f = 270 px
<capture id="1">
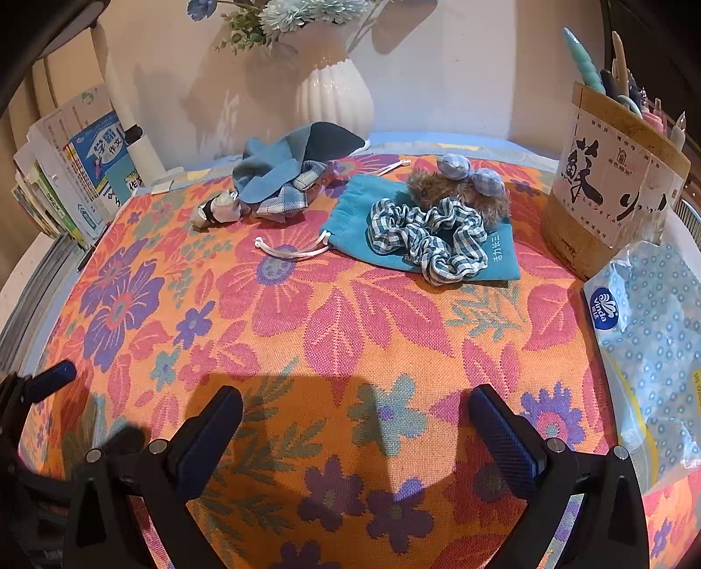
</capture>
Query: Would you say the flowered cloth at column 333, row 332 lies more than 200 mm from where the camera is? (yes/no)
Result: no
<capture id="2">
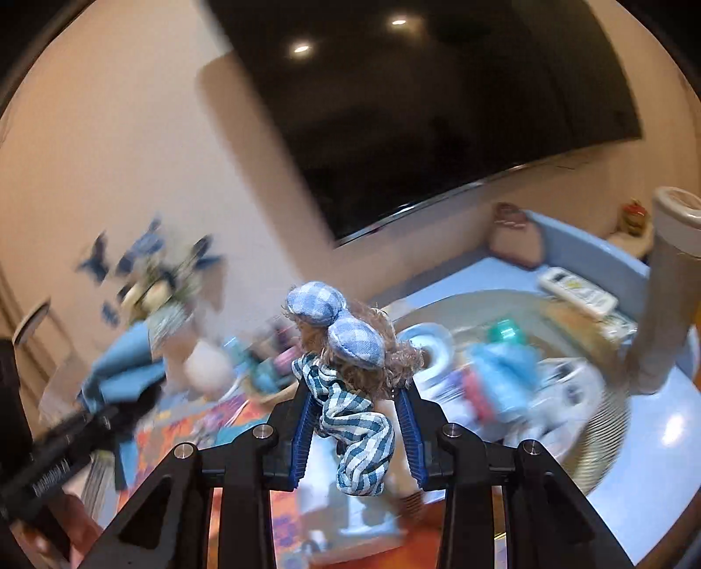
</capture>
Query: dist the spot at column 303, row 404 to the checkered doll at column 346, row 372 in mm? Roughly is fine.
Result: 20 mm
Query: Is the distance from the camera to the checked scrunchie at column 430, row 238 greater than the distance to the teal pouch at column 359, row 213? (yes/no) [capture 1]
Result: no
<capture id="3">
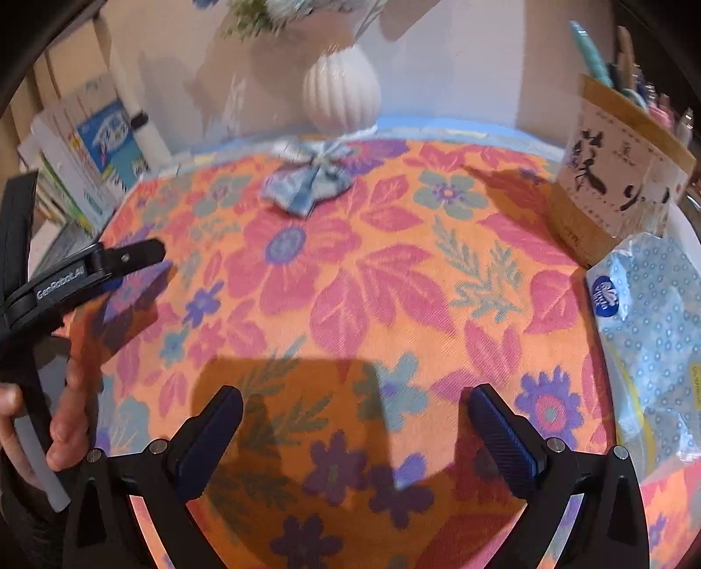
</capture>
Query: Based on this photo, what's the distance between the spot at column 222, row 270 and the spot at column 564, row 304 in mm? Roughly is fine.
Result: 223 mm
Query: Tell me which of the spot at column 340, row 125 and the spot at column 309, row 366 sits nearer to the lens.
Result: the spot at column 309, row 366
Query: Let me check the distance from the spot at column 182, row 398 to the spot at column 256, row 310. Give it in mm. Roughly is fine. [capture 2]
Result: 328 mm
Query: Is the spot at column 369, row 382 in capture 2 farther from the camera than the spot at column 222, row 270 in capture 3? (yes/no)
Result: no
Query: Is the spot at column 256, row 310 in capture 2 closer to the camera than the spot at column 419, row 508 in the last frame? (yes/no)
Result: no
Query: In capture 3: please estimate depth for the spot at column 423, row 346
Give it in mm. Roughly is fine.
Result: 125 mm
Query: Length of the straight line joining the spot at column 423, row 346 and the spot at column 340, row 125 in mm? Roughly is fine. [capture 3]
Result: 259 mm
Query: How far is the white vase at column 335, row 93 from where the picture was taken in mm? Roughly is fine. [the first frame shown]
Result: 212 mm
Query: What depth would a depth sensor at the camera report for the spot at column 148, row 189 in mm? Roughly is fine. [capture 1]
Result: 310 mm
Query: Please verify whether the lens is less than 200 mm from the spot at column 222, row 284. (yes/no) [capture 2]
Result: no
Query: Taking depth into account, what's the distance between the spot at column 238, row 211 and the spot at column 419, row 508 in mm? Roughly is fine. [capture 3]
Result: 247 mm
